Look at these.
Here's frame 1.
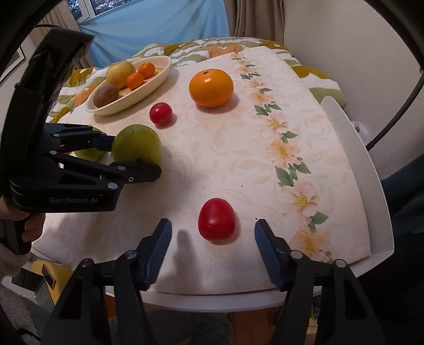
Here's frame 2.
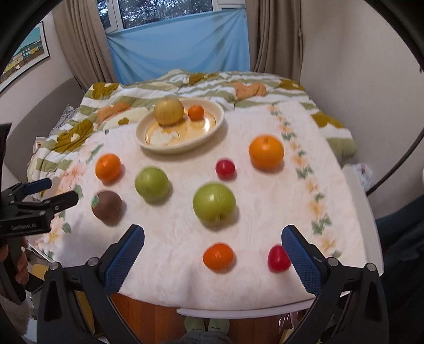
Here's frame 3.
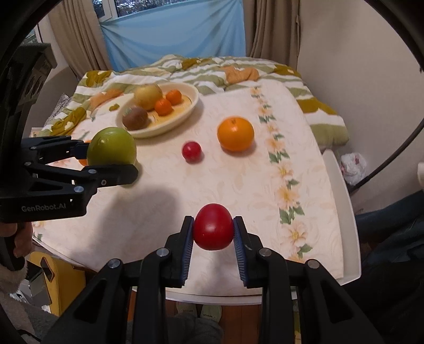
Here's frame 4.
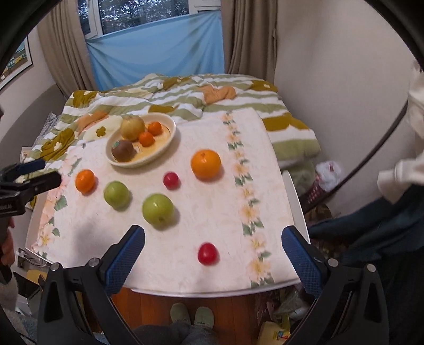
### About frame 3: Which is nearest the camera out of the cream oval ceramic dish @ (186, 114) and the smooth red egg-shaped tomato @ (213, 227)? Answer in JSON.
{"value": "smooth red egg-shaped tomato"}

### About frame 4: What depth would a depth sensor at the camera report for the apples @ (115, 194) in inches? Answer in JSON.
{"value_in": 10.5}

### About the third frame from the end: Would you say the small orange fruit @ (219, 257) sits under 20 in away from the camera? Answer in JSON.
{"value": true}

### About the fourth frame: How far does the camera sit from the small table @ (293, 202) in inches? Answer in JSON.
{"value_in": 10.2}

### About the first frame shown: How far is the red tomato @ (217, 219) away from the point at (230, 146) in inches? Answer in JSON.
{"value_in": 3.5}

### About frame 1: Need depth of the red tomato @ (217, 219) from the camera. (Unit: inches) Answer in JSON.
{"value_in": 4.6}

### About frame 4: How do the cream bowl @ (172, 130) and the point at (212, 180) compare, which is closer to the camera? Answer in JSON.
{"value": "point at (212, 180)"}

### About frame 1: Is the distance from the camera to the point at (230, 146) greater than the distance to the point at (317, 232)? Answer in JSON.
{"value": true}

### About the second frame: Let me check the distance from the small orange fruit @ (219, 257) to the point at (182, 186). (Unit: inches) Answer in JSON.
{"value_in": 5.3}

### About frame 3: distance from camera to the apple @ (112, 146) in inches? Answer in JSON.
{"value_in": 4.8}

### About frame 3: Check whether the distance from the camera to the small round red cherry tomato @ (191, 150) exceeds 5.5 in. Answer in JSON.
{"value": true}

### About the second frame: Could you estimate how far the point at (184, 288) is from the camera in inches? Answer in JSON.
{"value_in": 6.6}

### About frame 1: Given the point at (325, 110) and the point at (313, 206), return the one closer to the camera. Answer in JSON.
{"value": "point at (313, 206)"}

